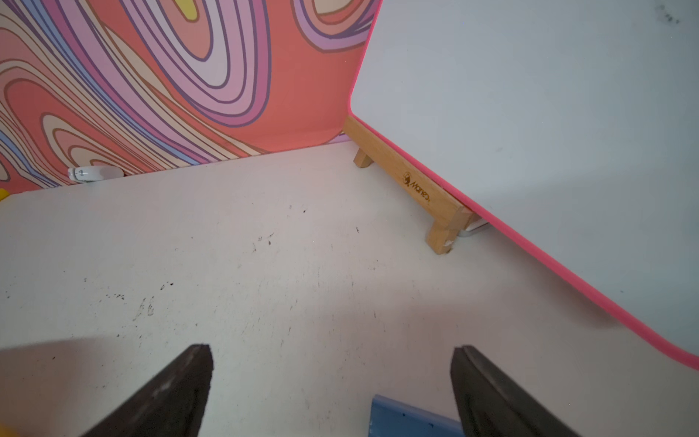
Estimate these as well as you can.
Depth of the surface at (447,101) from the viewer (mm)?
Its depth is about 219 millimetres.
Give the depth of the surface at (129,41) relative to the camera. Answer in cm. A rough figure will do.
I'd estimate 33 centimetres.
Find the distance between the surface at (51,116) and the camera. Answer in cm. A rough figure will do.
The depth is 38 centimetres.
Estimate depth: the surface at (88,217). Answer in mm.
It's 343 millimetres away.
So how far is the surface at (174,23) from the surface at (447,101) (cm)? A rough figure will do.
Close to 37 centimetres.
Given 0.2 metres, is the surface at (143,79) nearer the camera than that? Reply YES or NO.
NO
